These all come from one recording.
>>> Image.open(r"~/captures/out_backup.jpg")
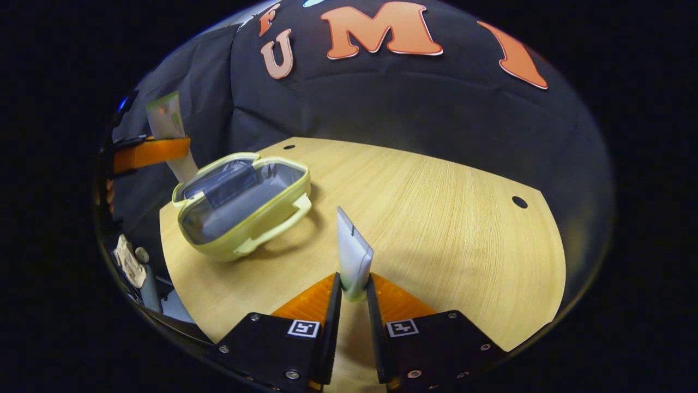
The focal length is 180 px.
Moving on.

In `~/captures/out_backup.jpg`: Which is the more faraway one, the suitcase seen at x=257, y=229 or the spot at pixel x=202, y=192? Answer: spot at pixel x=202, y=192
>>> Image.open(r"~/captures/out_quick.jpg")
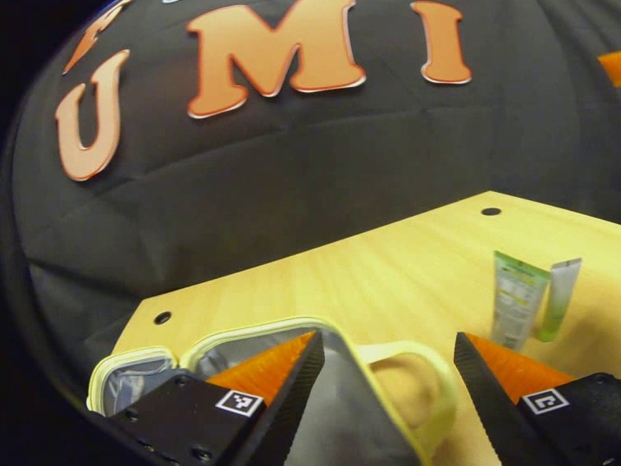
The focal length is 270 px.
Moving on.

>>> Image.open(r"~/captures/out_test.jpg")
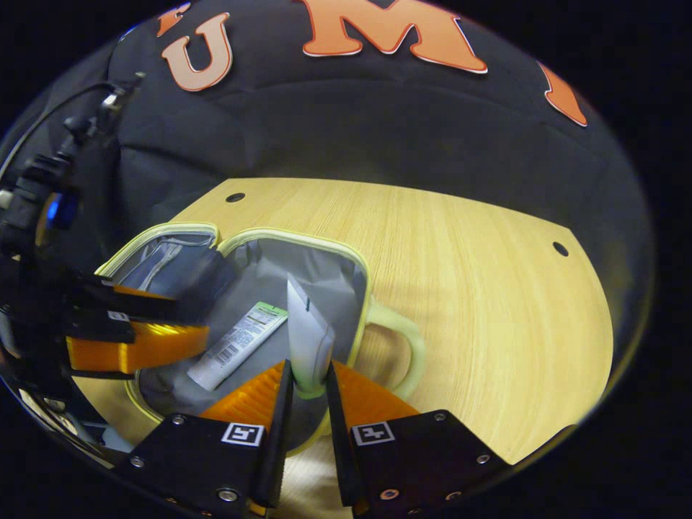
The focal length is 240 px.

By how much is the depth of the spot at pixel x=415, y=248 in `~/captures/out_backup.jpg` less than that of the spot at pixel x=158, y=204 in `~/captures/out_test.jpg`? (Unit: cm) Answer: 36.8
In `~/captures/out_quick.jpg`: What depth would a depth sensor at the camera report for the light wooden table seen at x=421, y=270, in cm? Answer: 44.7
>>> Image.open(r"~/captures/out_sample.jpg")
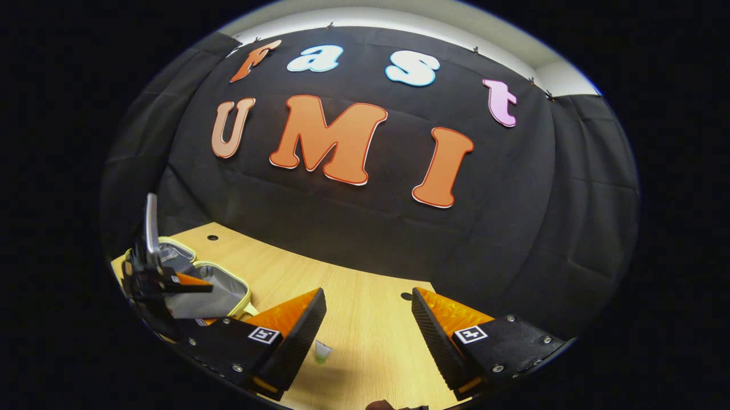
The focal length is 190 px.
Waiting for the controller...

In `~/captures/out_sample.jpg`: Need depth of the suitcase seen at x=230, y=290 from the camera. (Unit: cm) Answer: 34.5
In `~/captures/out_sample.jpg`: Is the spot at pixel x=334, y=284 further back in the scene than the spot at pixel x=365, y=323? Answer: yes
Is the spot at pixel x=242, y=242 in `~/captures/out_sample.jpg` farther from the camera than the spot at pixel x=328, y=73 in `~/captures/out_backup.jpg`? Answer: yes
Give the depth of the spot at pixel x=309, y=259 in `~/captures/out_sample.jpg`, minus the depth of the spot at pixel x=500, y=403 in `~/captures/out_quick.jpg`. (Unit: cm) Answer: 62.7
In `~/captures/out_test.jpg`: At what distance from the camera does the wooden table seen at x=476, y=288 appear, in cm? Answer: 31.1
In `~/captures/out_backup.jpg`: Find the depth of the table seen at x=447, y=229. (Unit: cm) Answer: 27.3
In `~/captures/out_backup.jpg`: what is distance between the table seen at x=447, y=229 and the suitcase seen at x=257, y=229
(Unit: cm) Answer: 31.7
